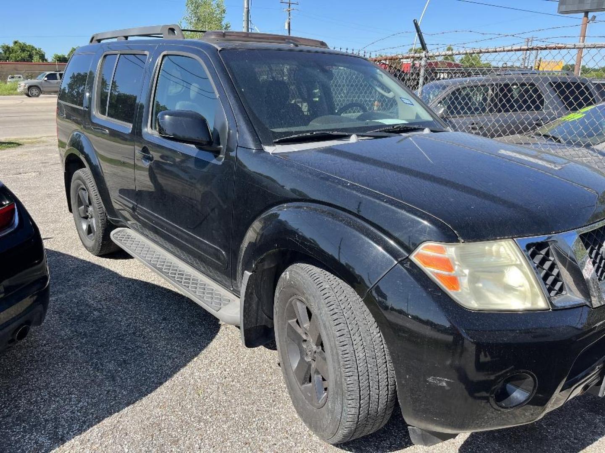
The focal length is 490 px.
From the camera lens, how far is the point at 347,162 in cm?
238

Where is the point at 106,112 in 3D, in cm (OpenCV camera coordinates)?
(-164, -96, 411)

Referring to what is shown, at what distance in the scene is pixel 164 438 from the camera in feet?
7.91

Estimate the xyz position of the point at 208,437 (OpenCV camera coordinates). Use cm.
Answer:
(-46, 104, 242)

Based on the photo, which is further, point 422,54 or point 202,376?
point 422,54

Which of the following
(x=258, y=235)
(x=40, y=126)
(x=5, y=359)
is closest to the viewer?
(x=258, y=235)

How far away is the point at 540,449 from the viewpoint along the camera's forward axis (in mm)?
2348

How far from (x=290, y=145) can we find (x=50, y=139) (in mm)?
13588

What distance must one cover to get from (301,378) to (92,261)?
3026 millimetres

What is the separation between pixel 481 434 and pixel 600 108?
185 inches

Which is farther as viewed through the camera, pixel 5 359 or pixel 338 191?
pixel 5 359

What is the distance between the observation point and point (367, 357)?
1.97 m

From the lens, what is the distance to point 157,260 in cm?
351

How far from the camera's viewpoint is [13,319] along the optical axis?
263cm

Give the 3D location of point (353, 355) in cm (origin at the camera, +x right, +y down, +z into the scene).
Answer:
(21, 52, 199)

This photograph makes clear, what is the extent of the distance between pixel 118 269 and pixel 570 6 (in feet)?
130

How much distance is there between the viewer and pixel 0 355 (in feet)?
10.2

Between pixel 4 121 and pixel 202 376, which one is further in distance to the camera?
pixel 4 121

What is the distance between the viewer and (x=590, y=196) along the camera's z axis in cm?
220

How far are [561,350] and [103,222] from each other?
12.6ft

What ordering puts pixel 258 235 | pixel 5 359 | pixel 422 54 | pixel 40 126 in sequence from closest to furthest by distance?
pixel 258 235 < pixel 5 359 < pixel 422 54 < pixel 40 126

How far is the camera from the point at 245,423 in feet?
8.24

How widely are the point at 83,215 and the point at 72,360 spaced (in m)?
2.20
